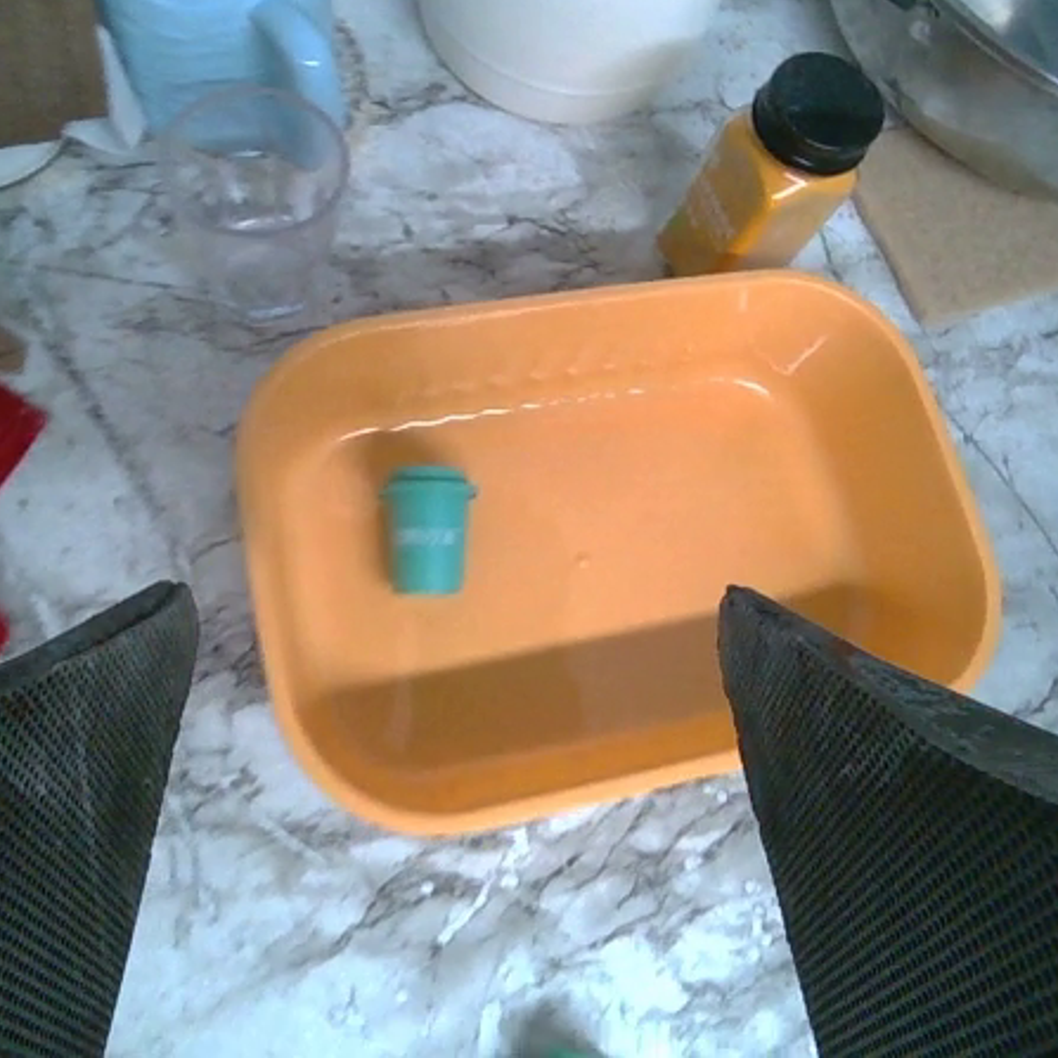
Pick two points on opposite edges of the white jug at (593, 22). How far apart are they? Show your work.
Real span ≈ 12.2 cm
Edges: (424, 22), (708, 22)
Span in the image = 708 - 424 = 284 px
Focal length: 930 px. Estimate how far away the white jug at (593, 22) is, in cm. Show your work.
Depth = focal length * real span / span in the image = 930 * 12.2 / 284 = 40.0 cm
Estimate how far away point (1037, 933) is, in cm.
6.5
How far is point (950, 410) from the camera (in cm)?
41.0
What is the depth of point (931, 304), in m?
0.420
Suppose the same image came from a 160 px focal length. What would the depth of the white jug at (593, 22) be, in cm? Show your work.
Depth = focal length * real span / span in the image = 160 * 12.2 / 284 = 6.9 cm
